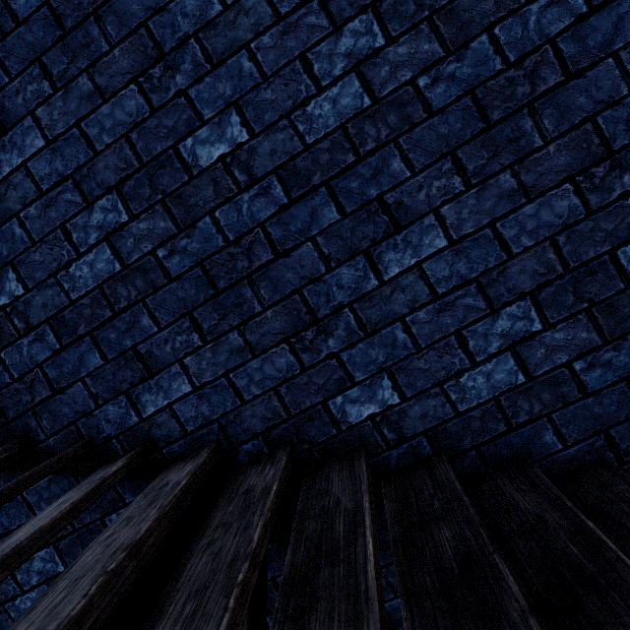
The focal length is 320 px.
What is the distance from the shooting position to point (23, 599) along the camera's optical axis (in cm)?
196

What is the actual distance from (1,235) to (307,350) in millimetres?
1797

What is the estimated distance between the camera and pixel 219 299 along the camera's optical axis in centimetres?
163

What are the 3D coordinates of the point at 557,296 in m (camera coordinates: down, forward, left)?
(-0.08, 1.46, -1.13)

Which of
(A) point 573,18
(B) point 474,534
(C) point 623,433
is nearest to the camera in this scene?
(B) point 474,534

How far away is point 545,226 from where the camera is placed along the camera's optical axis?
1.44m

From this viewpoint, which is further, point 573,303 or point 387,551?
point 387,551

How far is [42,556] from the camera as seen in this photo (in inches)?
75.2

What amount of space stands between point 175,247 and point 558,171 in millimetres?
1850

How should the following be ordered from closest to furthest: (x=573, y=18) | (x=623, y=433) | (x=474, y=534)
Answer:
1. (x=474, y=534)
2. (x=573, y=18)
3. (x=623, y=433)

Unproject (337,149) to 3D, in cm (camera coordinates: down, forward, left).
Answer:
(-79, 150, -11)

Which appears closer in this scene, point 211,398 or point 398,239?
point 398,239

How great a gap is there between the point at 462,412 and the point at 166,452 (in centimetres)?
159

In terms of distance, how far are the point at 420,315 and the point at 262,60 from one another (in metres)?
1.43

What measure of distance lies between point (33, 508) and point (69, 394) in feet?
2.53

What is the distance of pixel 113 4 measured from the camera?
154cm

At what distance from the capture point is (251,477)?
1.49 meters

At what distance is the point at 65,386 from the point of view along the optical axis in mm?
1779

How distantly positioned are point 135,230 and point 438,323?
5.30 ft

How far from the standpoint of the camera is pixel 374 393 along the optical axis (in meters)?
1.60

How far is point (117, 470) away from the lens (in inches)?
57.8

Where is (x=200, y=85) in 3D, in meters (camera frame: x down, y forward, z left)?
(-1.12, 1.54, 0.56)

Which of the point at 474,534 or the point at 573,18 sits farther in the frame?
the point at 573,18
